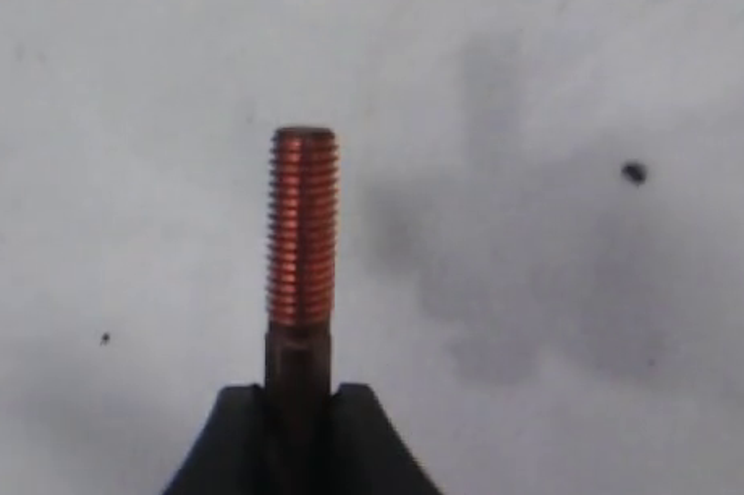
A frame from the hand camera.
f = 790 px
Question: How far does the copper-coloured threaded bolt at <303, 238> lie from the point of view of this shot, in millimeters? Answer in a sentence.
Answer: The copper-coloured threaded bolt at <303, 238> is at a depth of 102 mm.

